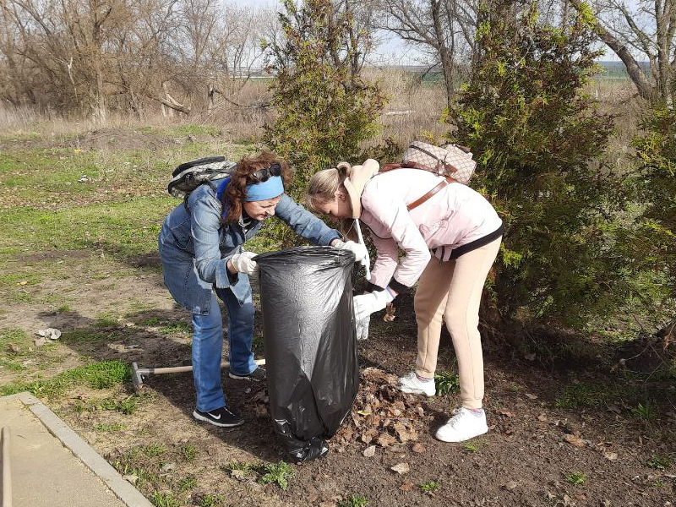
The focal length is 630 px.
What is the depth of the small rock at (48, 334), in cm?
495.3
